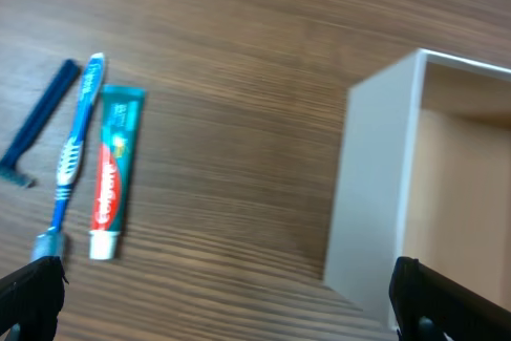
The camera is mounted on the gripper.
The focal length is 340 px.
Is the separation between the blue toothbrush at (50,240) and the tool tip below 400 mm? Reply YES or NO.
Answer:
YES
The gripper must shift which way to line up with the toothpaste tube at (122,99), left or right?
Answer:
Left
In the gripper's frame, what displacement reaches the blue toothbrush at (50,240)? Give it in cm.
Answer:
Left 14.0 cm; down 10.8 cm; forward 13.9 cm
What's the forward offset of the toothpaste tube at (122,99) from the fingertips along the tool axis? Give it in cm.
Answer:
21.0 cm
